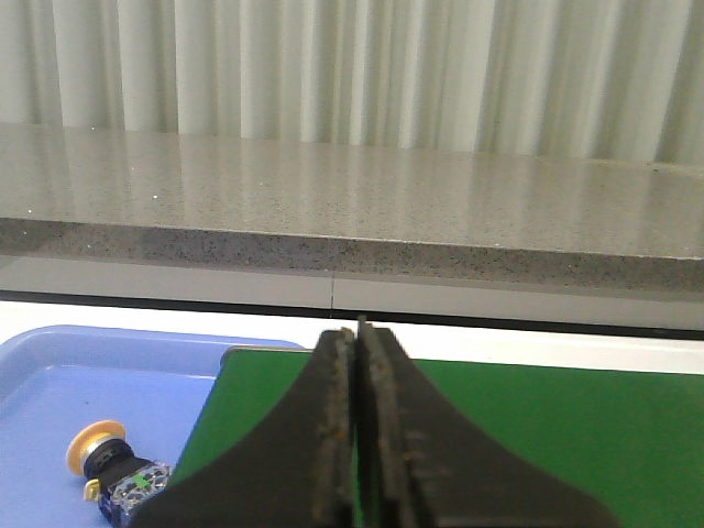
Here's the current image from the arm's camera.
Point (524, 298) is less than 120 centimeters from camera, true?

Yep

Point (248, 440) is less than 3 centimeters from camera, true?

Nope

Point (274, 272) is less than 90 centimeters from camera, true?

Yep

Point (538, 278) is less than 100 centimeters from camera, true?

Yep

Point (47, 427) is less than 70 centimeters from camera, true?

Yep

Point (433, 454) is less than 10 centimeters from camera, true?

Yep

